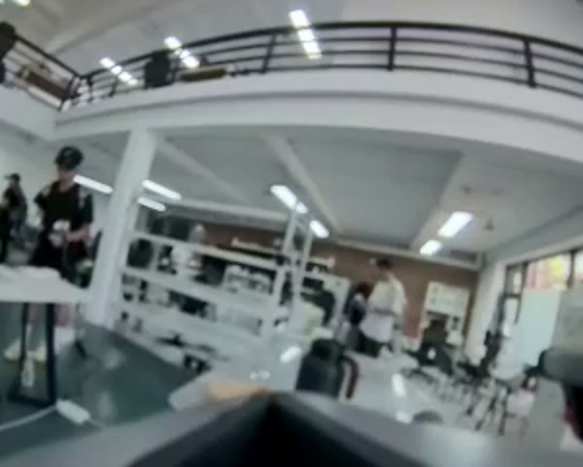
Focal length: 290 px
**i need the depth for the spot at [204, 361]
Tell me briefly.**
Around 2.44m.

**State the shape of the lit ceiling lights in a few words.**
Long, thin rectangles

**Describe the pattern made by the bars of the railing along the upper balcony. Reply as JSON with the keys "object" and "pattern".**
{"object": "balcony railing", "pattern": "horizontal bars with vertical posts"}

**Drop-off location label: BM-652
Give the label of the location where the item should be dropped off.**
BM-652

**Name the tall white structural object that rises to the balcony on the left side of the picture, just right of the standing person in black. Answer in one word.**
Pillar

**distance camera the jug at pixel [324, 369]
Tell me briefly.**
The depth is 0.71m.

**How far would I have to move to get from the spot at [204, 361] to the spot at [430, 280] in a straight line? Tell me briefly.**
5.09m or so.

